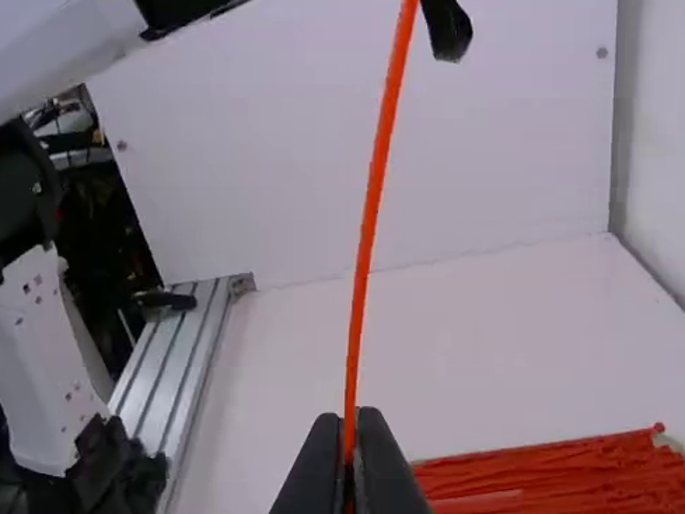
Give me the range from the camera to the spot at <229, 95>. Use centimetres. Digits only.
79.4
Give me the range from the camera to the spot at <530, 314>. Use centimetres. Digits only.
78.9
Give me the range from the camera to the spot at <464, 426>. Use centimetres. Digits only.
64.3
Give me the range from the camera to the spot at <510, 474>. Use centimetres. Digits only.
57.2
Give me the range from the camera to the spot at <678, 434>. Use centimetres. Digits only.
58.2
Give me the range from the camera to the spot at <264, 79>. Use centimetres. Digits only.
78.4
